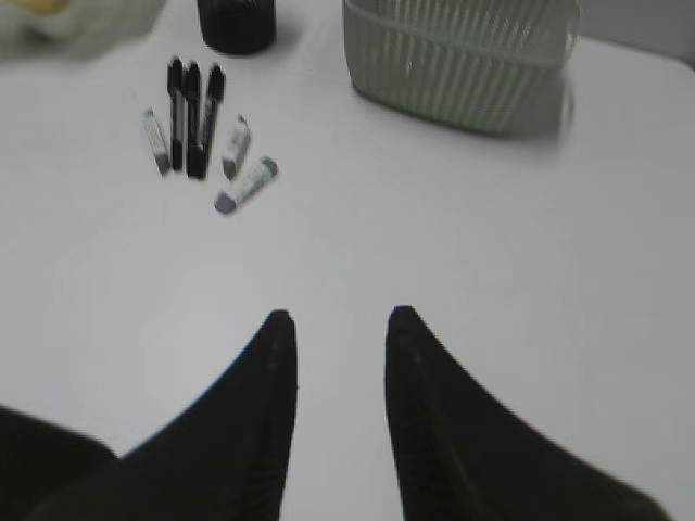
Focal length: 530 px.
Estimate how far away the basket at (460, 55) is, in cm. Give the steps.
True size ~ 18.9 cm
Edges: (348, 67), (565, 67)
Size in pixels = 565 - 348 = 217 px
Distance = focal length * true size / size in pixels = 530 * 18.9 / 217 = 46.2 cm
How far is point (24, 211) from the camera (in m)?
0.41
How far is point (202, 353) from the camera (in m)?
0.36
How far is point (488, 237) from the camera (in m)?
0.43
